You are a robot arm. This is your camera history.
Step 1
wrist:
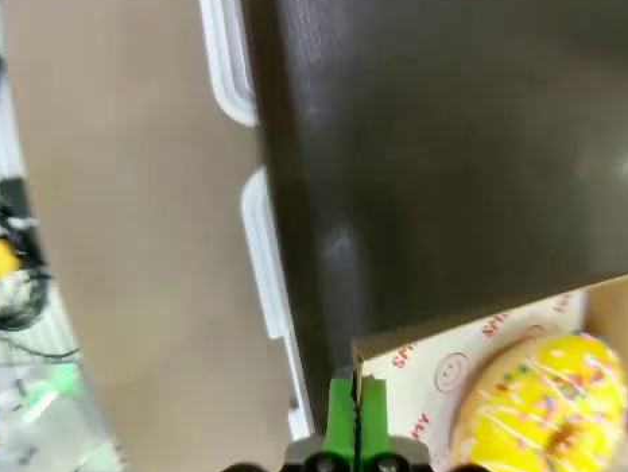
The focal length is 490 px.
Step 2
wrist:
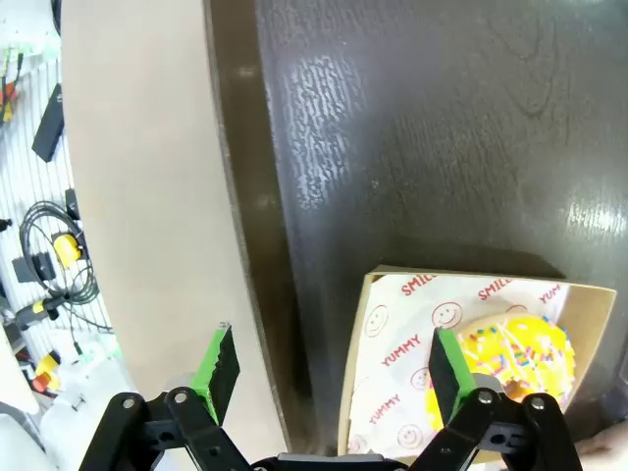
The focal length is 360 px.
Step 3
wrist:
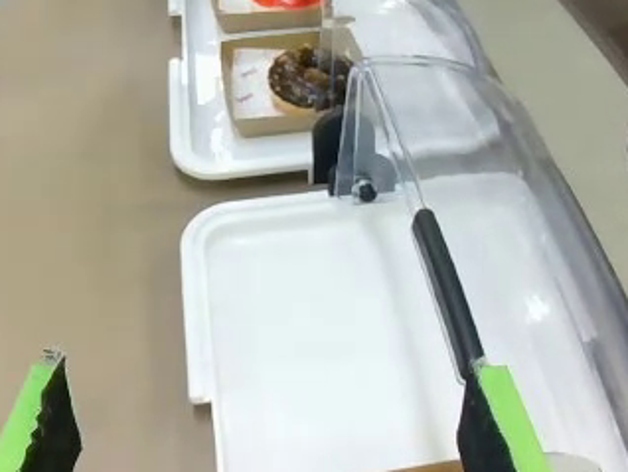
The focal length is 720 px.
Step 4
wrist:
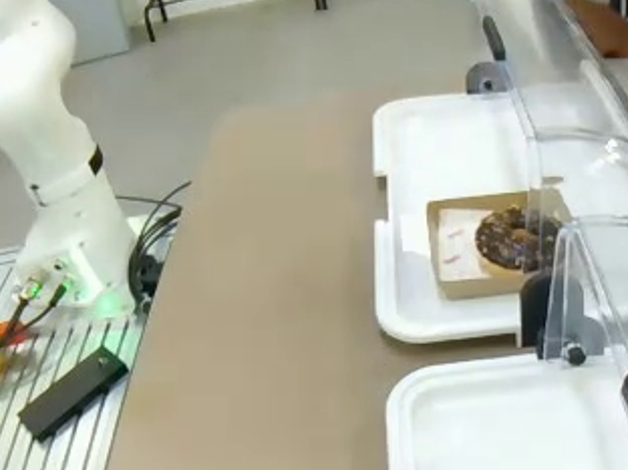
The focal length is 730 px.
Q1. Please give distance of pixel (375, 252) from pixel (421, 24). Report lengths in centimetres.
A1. 307.2

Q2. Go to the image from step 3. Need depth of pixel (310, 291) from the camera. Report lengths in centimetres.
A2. 56.5

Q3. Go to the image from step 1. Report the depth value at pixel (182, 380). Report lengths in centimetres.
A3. 55.7

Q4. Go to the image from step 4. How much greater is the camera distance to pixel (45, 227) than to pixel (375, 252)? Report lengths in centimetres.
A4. 26.8

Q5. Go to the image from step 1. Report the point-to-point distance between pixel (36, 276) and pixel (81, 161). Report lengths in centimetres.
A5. 29.9

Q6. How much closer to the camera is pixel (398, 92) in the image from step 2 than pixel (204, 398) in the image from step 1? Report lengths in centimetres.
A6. 22.3

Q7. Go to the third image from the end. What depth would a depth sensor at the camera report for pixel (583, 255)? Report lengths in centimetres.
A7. 37.2

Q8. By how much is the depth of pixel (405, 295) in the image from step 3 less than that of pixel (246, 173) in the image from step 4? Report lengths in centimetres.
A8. 38.4

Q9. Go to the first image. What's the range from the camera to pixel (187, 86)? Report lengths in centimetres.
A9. 46.0

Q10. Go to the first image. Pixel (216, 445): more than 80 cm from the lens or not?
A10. No.

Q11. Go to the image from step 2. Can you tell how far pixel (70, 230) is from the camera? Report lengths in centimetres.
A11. 58.4

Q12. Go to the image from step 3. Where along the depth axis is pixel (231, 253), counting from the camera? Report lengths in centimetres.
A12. 58.9

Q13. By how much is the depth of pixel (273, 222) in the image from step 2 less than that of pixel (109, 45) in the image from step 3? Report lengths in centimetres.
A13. 38.9

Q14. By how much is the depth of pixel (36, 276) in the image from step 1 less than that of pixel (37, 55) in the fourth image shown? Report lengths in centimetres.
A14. 16.7

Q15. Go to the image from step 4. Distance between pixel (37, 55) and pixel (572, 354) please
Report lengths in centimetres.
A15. 70.1

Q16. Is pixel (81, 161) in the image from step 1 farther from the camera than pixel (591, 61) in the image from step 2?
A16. Yes.

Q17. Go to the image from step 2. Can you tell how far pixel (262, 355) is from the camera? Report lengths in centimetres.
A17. 45.6

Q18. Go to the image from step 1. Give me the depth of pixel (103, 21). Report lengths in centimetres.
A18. 44.0

